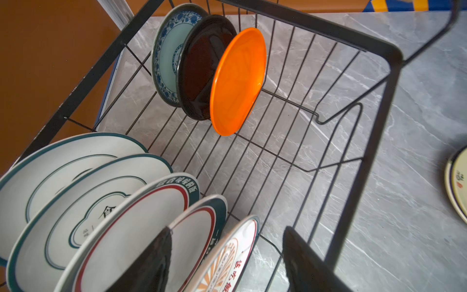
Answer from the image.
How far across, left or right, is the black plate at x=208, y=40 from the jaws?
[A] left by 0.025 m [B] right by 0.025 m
A
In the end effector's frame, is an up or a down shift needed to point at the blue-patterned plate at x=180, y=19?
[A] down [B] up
B
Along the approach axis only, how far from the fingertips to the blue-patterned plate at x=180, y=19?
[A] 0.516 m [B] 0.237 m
B
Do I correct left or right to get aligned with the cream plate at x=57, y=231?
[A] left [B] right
A
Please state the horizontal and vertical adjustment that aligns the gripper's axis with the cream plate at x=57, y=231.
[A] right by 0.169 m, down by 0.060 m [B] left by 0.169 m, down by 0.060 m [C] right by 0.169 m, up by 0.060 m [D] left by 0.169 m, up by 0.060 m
B
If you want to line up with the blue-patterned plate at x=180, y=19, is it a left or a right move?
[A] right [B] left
B
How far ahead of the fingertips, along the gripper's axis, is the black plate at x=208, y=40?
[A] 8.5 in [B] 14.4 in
A
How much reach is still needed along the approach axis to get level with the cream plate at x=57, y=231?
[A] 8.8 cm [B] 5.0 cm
B
